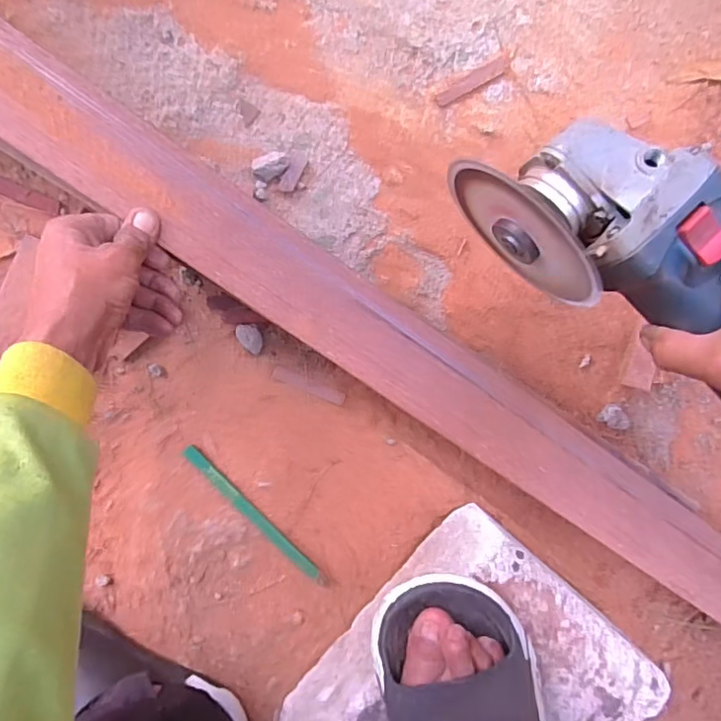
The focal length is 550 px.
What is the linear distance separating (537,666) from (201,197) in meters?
0.415

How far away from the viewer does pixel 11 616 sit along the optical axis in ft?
0.704

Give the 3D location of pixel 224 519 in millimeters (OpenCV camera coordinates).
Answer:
(-117, 137, 475)

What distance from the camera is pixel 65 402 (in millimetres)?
285

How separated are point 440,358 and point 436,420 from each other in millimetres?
49

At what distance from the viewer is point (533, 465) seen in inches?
17.34

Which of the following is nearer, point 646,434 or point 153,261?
point 153,261

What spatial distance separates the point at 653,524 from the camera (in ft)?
1.519

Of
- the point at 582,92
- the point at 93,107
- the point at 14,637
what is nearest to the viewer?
the point at 14,637

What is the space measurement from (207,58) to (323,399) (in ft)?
0.951

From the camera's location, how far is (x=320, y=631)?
0.490m

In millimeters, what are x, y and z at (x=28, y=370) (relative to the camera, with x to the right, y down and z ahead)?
(-167, 5, 277)

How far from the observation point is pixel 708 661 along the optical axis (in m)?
0.558

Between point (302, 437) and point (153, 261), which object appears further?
point (302, 437)

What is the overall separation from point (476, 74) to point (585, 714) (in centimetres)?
50.8

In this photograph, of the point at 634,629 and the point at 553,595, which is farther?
the point at 634,629

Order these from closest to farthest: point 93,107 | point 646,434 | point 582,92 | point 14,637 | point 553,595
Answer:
point 14,637 → point 93,107 → point 553,595 → point 582,92 → point 646,434

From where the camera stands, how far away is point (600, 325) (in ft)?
1.598

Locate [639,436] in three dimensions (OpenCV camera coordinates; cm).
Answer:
(26.2, 7.1, 51.5)

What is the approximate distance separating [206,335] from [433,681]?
31.2 centimetres

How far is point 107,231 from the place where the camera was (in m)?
0.365

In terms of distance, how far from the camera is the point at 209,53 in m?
0.435

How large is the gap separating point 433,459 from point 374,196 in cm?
23.3
